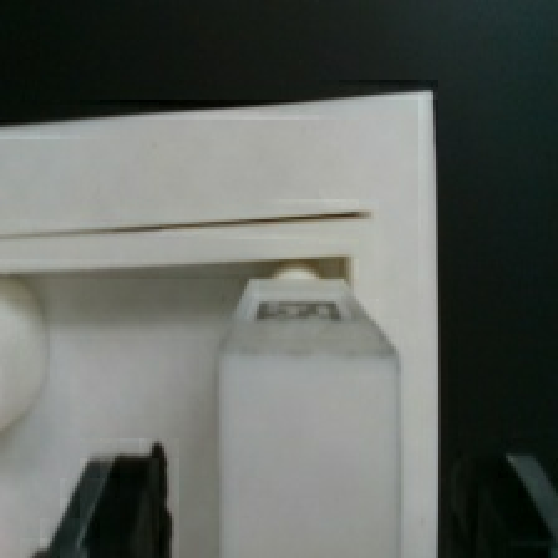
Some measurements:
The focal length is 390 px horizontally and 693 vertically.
Question: Does the round socket @ 295,270 appear closer to the camera than the surface at 494,155 in this picture? (yes/no)
Answer: yes

Question: From the camera, how far is the leg @ 312,412 (inches)? Reply in plain English.
Answer: In camera coordinates, the leg @ 312,412 has a depth of 2.6 in.

Question: Distance of the surface at 494,155 relative to the large white plate @ 225,163 (inches)? Reply in plain English.
Answer: Between the large white plate @ 225,163 and the surface at 494,155, the distance is 4.0 in.

